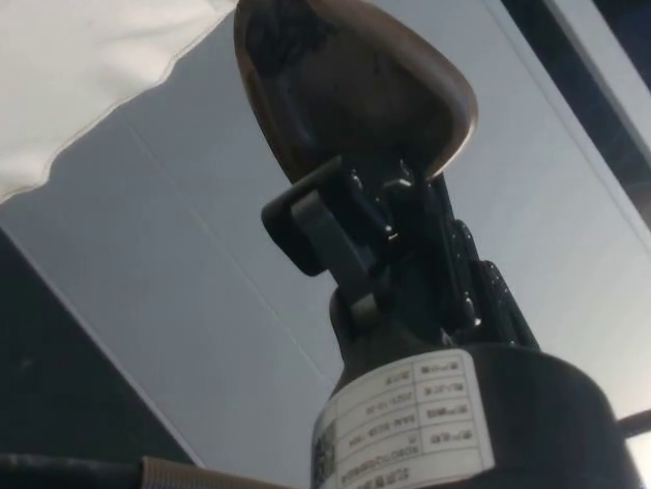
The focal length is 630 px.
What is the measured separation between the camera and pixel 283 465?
1621 millimetres

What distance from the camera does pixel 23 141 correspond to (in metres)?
0.710

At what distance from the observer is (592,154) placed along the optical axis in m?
1.351

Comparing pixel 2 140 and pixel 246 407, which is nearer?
pixel 2 140

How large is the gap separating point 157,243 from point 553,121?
3.051ft

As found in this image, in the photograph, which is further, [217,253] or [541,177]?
[217,253]

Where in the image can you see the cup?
(345, 85)

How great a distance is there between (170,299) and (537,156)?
0.913 meters

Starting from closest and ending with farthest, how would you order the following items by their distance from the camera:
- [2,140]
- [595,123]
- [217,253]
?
[2,140]
[217,253]
[595,123]

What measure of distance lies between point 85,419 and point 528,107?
1.213 m

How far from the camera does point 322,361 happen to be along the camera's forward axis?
5.055 feet

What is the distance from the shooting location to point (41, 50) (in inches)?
21.19

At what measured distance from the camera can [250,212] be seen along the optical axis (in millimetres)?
1458

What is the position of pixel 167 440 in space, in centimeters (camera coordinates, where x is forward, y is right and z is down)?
(163.4, -41.1, 50.9)

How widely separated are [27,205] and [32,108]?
0.956m

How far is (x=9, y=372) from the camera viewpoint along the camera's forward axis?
138.4cm

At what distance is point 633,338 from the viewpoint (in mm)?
1463

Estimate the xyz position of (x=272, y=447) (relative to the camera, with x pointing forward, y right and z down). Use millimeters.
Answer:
(1610, -135, 519)
